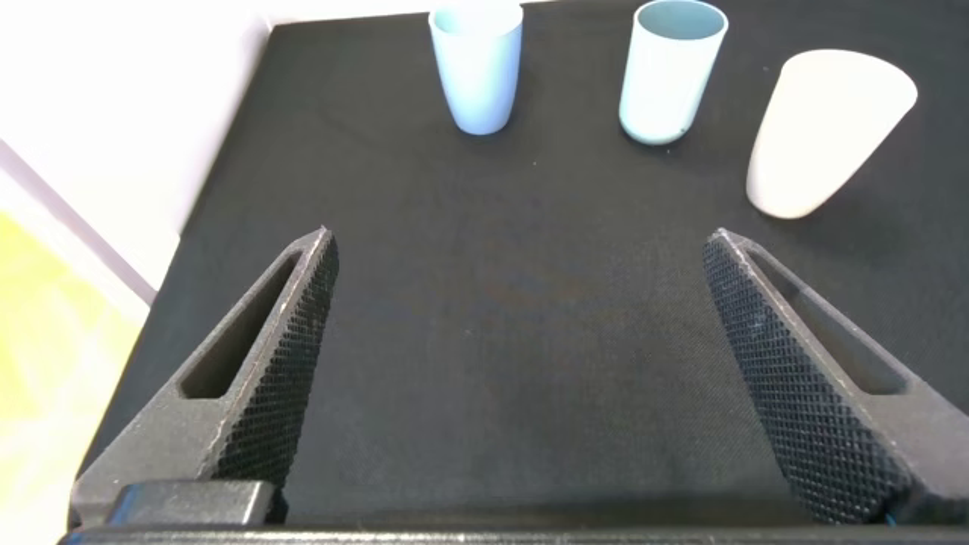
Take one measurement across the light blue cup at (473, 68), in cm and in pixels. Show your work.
Physical size ~ 7.1 cm
Edge pixels: (438, 68), (518, 68)
Size in pixels = 518 - 438 = 80 px
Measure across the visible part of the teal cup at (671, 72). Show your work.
Physical size ~ 6.7 cm
Edge pixels: (628, 56), (706, 85)
Size in pixels = sqrt((706 - 628)**2 + (85 - 56)**2) = 83 px
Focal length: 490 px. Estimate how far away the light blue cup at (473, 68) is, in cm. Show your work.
Distance from the camera = focal length * physical size / size in pixels = 490 * 7.1 / 80 = 43.5 cm
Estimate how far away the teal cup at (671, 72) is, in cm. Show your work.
Distance from the camera = focal length * physical size / size in pixels = 490 * 6.7 / 83 = 39.6 cm
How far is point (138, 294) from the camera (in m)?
0.397
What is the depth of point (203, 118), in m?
0.500
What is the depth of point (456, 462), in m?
0.294
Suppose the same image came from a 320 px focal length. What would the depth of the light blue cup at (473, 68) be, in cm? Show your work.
Distance from the camera = focal length * physical size / size in pixels = 320 * 7.1 / 80 = 28.4 cm
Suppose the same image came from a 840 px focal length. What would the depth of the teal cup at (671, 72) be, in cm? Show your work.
Distance from the camera = focal length * physical size / size in pixels = 840 * 6.7 / 83 = 67.8 cm
